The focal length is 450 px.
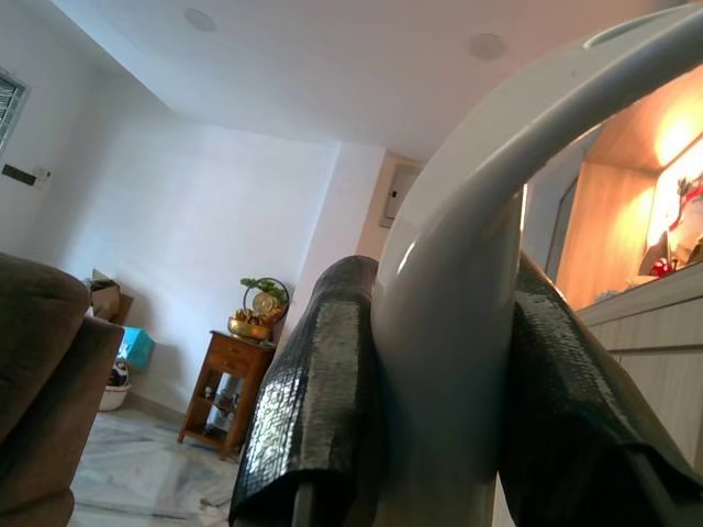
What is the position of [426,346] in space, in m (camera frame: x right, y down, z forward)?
(0.011, 0.013, 0.063)

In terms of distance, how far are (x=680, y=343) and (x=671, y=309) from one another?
74mm

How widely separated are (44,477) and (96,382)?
194 millimetres

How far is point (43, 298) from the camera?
875mm

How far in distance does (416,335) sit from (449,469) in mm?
23

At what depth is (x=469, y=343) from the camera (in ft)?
0.200

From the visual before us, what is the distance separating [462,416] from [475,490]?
14 mm

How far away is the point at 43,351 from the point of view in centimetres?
86.6

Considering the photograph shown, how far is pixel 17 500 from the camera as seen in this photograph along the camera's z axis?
84.3 centimetres

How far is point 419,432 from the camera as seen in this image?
0.066 metres

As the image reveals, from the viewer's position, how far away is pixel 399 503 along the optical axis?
73 millimetres

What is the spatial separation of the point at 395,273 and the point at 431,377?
0.052 feet

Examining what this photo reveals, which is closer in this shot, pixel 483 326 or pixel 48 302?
pixel 483 326

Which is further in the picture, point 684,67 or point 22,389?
point 22,389

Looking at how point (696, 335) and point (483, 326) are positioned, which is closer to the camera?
point (483, 326)

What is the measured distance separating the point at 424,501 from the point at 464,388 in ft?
0.078

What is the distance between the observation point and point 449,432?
65mm

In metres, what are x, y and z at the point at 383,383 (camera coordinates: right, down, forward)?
(0.005, 0.019, 0.066)

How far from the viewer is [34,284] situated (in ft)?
2.876

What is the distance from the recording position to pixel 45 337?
2.846 ft

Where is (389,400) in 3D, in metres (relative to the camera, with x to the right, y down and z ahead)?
(0.005, 0.022, 0.066)
